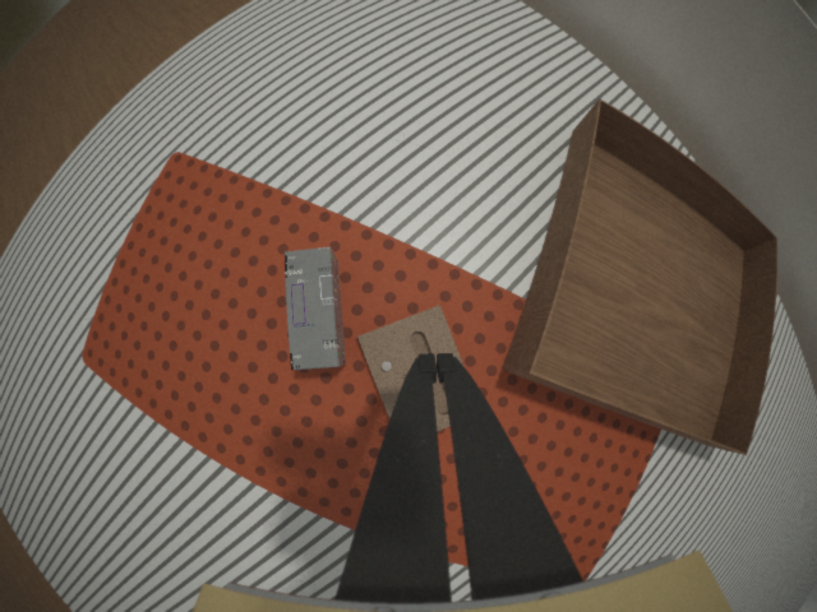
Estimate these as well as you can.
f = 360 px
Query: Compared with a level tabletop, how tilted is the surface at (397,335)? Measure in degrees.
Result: 0 degrees
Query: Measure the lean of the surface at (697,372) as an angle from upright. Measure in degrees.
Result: 90 degrees
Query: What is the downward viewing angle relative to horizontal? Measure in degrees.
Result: 82 degrees
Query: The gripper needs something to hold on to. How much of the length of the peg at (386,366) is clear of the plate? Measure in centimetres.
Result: 0.7 cm
